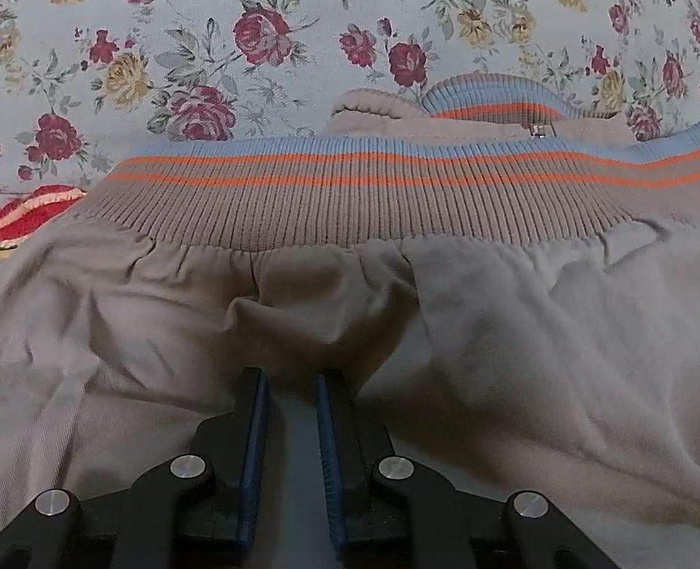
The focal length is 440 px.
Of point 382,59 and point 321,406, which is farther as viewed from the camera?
point 382,59

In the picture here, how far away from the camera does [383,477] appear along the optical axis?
75mm

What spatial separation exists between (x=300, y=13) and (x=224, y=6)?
35 millimetres

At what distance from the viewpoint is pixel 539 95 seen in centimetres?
19.3

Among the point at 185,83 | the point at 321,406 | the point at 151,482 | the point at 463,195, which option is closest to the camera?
the point at 151,482

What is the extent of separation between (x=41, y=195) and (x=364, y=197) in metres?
0.162

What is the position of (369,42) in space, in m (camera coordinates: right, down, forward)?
(0.011, -0.109, 0.179)

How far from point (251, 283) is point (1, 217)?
0.166 m

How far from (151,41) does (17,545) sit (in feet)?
0.638

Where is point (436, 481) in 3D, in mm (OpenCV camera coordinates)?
(17, 37, 76)

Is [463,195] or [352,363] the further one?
[463,195]

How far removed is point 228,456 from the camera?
0.080 m

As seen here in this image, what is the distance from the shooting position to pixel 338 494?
7.2 cm

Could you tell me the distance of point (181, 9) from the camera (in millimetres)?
158

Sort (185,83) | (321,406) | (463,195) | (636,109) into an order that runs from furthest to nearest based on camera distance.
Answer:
1. (636,109)
2. (185,83)
3. (463,195)
4. (321,406)

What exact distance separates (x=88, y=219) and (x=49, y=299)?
3.3cm

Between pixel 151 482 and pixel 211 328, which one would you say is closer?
pixel 151 482

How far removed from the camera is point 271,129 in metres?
0.189

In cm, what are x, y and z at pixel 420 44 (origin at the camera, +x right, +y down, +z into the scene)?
(3.6, -11.1, 18.2)

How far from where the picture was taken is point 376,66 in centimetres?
18.4

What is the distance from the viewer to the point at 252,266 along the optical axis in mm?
122

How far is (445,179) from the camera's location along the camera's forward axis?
14.0 centimetres

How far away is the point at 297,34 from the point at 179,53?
0.177ft
